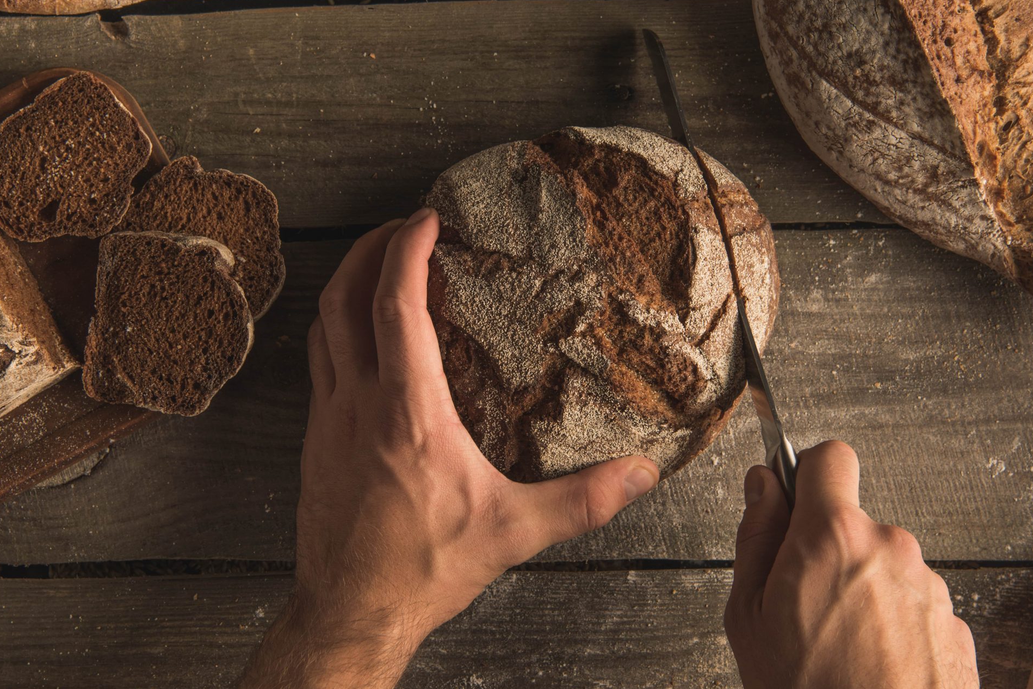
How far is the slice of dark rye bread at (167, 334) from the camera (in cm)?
75.7
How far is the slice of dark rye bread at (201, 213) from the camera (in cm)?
77.3
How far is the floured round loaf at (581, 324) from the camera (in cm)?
70.6
